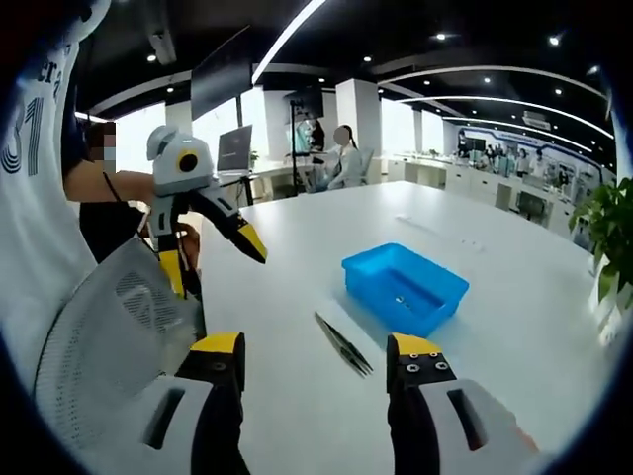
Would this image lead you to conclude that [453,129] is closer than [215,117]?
No

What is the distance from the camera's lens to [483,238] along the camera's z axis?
0.464m

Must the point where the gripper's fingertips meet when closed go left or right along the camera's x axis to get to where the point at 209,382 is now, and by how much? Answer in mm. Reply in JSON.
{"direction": "left", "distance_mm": 44}

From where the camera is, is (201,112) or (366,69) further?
(366,69)

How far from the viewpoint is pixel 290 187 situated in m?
2.809

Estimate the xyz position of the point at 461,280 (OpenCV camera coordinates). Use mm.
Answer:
(209, 57, 251)

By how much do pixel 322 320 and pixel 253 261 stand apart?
223 millimetres

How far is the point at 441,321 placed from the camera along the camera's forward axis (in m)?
0.231

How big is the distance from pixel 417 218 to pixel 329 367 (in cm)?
56.3

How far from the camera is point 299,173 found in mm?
2378

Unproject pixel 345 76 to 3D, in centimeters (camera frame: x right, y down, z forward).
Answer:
(58.5, -353.2, 343.7)

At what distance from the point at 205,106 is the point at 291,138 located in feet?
3.959

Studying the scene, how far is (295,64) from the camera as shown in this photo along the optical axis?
2846 millimetres

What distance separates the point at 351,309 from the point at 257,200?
119.17 inches

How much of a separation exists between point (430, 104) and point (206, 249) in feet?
21.949

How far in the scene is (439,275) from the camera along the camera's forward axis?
0.935 ft

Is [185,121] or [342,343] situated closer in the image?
[342,343]

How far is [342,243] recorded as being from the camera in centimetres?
49.0

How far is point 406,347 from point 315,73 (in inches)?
186.73

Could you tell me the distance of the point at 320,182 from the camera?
96.05 inches

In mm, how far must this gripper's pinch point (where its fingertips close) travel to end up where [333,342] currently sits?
135

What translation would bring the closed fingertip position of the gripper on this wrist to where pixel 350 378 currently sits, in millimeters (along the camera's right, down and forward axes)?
(31, 88, 67)

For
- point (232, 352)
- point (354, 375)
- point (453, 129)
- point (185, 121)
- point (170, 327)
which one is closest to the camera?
point (232, 352)

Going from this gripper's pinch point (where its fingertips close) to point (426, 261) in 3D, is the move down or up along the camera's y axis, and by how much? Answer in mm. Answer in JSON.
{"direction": "up", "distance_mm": 29}

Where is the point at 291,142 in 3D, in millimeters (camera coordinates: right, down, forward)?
(-275, -1002, 1953)

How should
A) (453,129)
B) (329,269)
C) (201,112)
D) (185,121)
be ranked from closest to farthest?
(329,269), (201,112), (185,121), (453,129)

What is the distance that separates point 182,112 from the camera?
9.623 ft
